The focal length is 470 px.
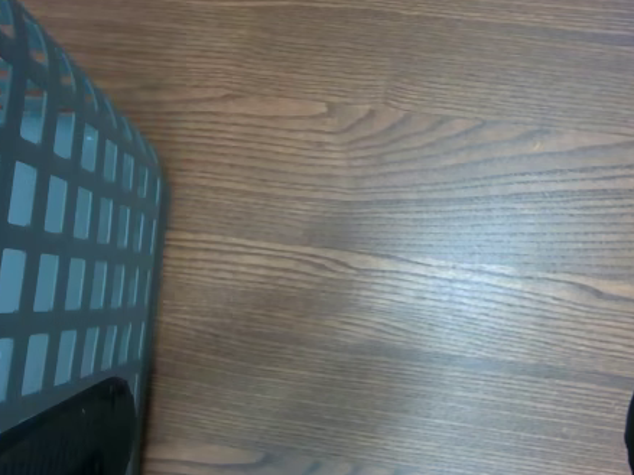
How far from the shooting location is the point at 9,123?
7.76 inches

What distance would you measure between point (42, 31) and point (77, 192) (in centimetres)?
7.4

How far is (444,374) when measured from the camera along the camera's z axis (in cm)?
35.0

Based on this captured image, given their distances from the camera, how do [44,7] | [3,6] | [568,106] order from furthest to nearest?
1. [44,7]
2. [568,106]
3. [3,6]

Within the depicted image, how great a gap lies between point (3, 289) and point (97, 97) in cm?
12.0

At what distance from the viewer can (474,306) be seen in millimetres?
354

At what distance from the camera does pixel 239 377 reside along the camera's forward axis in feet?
1.215

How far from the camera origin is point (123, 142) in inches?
11.73

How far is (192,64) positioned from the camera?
41.2 cm

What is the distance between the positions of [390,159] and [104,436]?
323 millimetres

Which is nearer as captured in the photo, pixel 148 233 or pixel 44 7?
pixel 148 233

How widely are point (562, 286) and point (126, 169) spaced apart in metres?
0.322

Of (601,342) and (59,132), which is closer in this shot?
(59,132)

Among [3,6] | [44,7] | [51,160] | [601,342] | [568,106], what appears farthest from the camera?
[44,7]

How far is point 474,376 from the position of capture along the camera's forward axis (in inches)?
13.67

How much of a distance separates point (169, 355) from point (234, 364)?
0.052m

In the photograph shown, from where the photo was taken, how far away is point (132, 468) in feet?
1.137

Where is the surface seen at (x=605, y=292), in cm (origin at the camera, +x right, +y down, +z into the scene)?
(22.6, 4.3, 34.3)

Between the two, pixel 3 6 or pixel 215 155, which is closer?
pixel 3 6

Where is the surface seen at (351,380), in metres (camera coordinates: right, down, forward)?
(0.027, 0.110, 0.359)

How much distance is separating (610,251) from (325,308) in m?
0.230

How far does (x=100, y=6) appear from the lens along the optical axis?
1.411 ft

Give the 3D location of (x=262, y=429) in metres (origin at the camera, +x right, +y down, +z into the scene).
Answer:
(-0.041, 0.146, 0.363)
